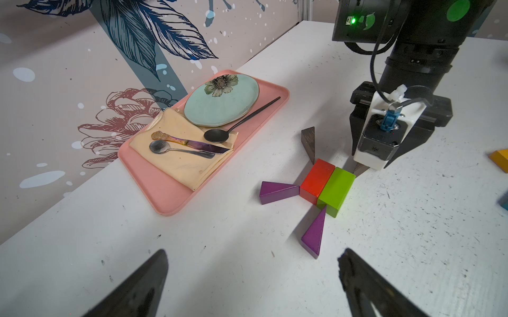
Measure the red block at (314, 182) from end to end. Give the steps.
Real span: about 6.4 cm
Edges: (306, 199), (325, 162)
Apparent span = sqrt((325 - 306)^2 + (199 - 162)^2) = 42 px
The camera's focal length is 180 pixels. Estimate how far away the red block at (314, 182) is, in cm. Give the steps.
Depth = focal length * real span / apparent span = 180 * 6.4 / 42 = 27.4 cm
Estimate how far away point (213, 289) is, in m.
0.241
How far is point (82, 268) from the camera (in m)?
0.295
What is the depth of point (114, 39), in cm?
37.7
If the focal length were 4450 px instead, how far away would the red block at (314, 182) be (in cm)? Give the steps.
Depth = focal length * real span / apparent span = 4450 * 6.4 / 42 = 678.1 cm
